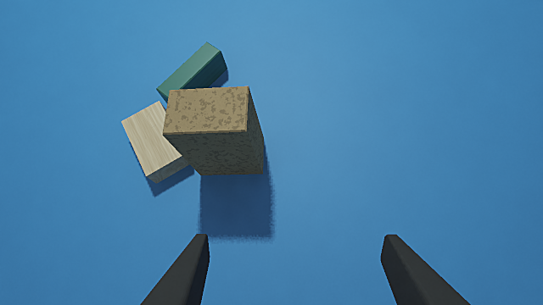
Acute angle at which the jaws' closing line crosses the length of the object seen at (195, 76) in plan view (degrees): 50 deg
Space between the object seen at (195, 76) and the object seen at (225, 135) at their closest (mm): 31mm
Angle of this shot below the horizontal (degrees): 66 deg
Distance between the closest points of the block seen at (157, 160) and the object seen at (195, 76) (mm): 4mm
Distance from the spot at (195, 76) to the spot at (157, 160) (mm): 68mm
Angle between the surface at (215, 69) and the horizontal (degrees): 90 deg
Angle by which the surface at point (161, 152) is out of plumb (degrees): 90 deg
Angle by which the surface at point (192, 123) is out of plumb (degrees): 90 deg
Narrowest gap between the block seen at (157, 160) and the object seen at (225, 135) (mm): 6mm
